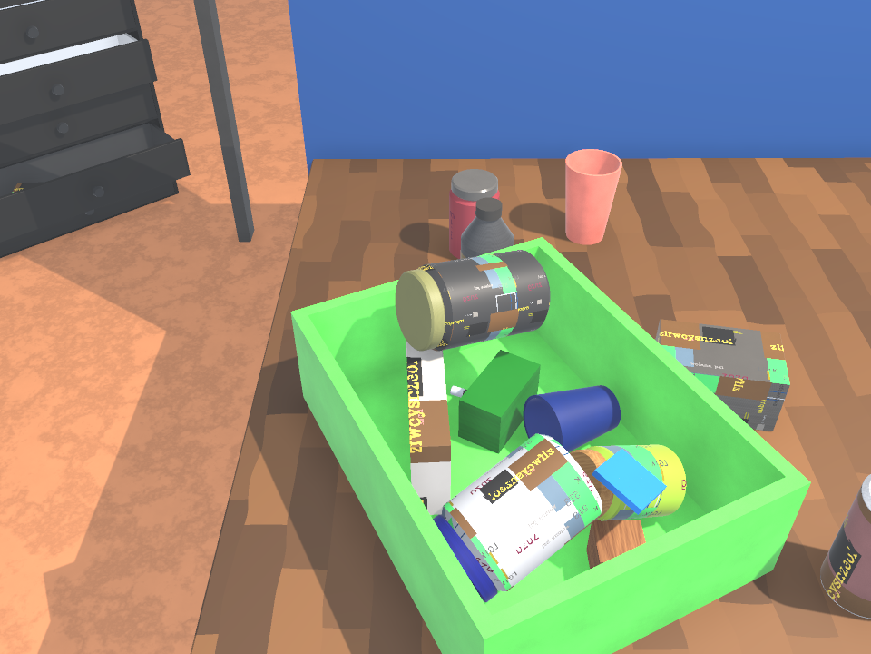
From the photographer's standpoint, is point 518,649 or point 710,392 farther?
point 710,392

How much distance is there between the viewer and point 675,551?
24.27 inches

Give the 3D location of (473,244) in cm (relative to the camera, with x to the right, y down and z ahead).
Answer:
(4.3, -9.4, 94.3)

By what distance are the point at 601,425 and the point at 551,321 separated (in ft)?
0.56

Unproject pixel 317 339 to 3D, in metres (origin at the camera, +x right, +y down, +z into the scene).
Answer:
(-0.115, 0.012, 0.799)

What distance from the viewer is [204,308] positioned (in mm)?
2007

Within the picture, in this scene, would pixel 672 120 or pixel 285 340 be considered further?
pixel 672 120

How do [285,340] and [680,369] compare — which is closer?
[680,369]

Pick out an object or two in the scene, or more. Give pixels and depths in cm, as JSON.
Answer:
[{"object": "box", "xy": [428, 428], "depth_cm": 73.5}, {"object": "block", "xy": [497, 401], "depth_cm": 82.3}]

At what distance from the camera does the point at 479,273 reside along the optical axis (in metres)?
0.79

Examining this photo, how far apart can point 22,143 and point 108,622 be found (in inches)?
50.22

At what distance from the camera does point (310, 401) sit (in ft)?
2.88

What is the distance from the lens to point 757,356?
2.799ft

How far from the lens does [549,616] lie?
58.1 cm

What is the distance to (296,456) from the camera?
2.763 feet

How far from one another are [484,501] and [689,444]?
9.27 inches

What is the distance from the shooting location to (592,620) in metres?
0.62

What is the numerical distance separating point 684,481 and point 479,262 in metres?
0.28
